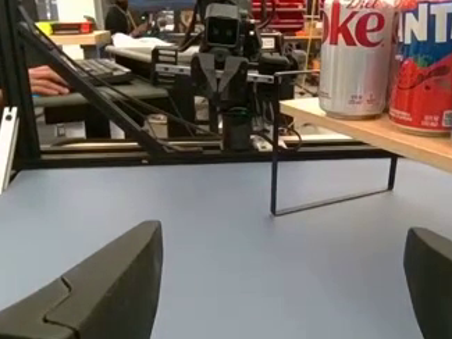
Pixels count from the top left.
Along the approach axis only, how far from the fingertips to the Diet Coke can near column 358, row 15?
~33.0 centimeters
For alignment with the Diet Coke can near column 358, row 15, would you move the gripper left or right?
Right
